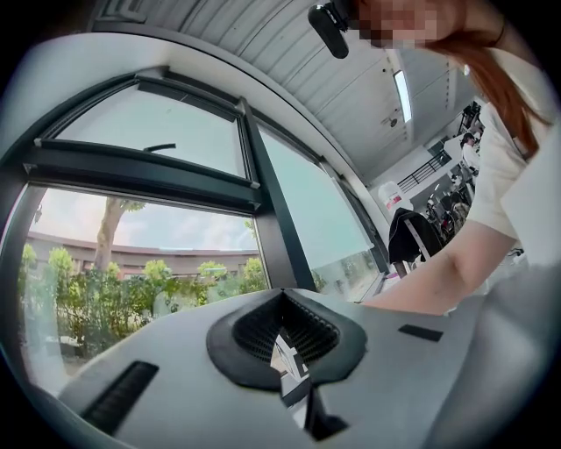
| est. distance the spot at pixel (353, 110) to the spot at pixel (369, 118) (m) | 0.49 |
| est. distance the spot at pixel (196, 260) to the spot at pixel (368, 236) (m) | 1.95 |
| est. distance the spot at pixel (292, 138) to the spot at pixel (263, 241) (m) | 1.86 |
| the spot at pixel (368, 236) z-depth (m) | 1.64 |
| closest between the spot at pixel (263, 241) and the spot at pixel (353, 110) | spot at pixel (263, 241) |
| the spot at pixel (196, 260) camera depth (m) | 0.35 |
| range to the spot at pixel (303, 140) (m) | 1.91 |
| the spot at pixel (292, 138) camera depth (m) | 1.76 |
